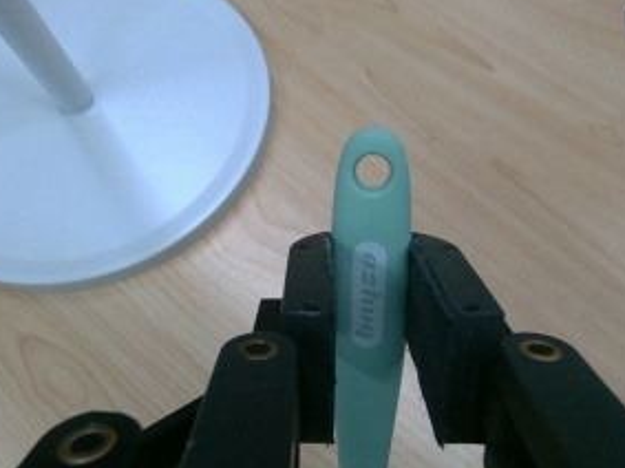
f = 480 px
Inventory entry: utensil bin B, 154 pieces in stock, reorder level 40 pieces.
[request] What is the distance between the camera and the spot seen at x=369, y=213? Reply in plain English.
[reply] Depth: 9.6 centimetres.
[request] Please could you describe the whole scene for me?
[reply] A black two-fingered gripper is holding a slim green item with a rounded end above a light wood-grain surface. At the upper left, a pale pole rises from a flat round base.
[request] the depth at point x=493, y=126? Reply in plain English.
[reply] Point x=493, y=126 sits about 26.7 centimetres away.
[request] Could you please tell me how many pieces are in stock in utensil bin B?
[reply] Utensil bin B has 154 pieces in stock.
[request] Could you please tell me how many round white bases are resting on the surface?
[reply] There is one round white base.
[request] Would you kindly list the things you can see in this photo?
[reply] I can see a black gripper, a green utensil-like object with a hole in its end, a round white base with a pole, and a wood-grain surface.
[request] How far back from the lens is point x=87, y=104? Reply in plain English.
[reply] Maybe 26.0 centimetres.
